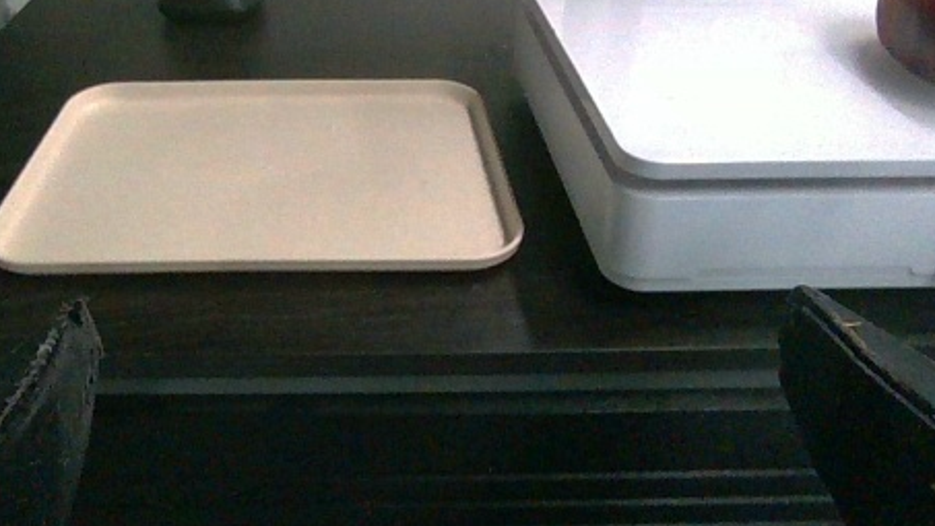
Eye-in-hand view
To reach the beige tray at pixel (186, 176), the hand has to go left.
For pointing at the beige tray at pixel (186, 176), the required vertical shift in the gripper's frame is down.
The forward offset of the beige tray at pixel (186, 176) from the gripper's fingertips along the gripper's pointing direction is 14.8 inches.
